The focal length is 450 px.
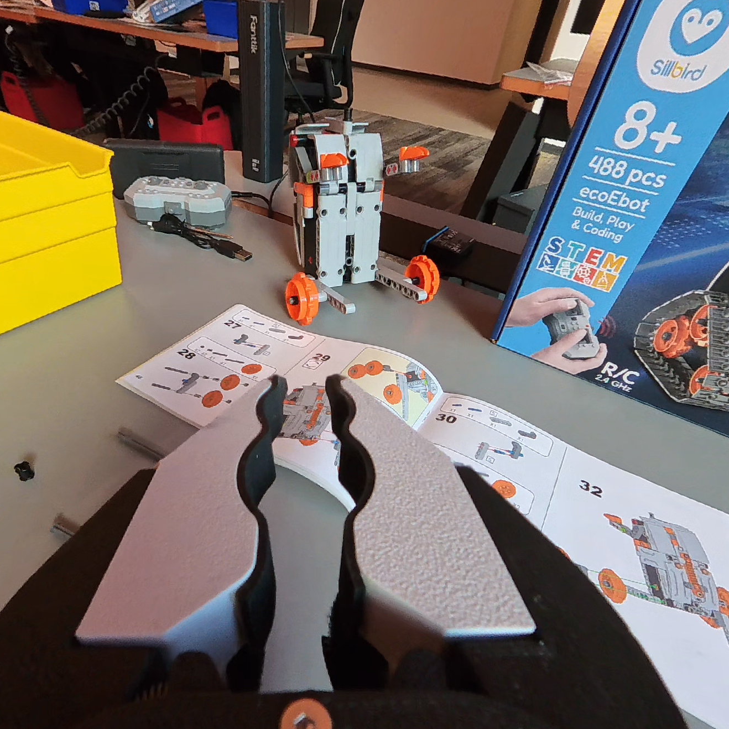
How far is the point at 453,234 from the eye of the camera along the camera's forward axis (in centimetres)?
52.4

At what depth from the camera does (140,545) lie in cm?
7.0

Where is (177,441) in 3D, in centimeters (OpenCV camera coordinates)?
(-11.1, 4.7, 24.8)

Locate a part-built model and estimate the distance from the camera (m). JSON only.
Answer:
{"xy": [348, 220], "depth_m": 0.383}

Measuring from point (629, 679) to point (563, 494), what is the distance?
8.55 inches

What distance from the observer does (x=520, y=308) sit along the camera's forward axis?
0.36 metres

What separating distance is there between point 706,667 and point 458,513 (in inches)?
7.82

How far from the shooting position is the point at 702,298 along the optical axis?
296 mm

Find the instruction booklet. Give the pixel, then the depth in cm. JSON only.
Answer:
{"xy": [587, 519], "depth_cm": 24.8}

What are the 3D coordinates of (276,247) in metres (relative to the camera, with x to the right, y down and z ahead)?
(-0.094, -0.116, 0.471)

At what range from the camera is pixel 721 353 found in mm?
303

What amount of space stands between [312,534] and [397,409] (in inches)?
3.84

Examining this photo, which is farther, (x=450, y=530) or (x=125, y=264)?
(x=125, y=264)

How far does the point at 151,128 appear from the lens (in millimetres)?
2906

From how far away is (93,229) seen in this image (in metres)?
0.33

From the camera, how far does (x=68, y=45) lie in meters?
2.26

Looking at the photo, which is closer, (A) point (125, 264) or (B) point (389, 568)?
(B) point (389, 568)

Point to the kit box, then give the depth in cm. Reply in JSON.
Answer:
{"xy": [679, 175], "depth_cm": 27.8}

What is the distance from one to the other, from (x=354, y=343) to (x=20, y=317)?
24.5cm

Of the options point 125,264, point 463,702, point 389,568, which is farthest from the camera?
point 125,264
